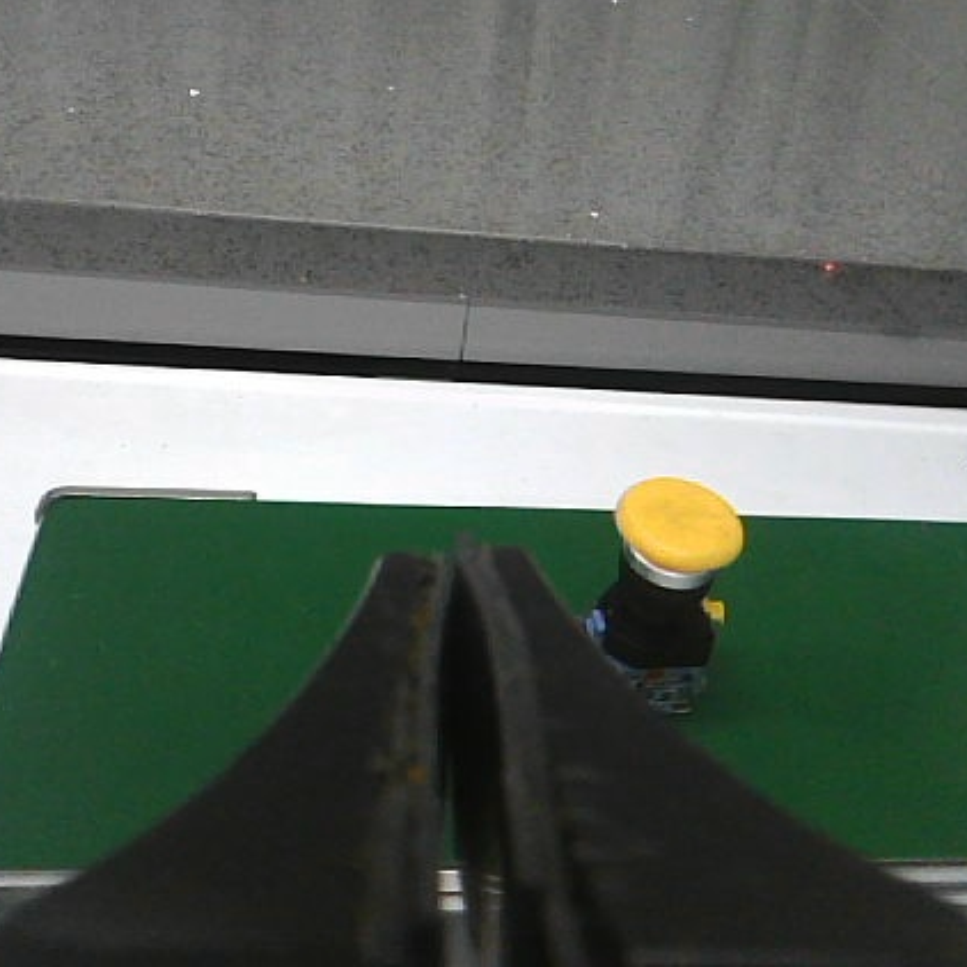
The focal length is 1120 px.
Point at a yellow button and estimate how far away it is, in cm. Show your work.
Location: (677, 521)
Endpoints: (617, 524), (741, 524)
Size in the image = 741 − 617 = 124 px
Real size ≈ 3.5 cm
Distance from the camera = focal length × real size / size in the image = 1120 × 3.5 / 124 = 31.6 cm
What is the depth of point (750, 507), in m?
0.565
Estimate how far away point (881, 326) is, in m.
0.615
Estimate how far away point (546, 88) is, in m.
0.753
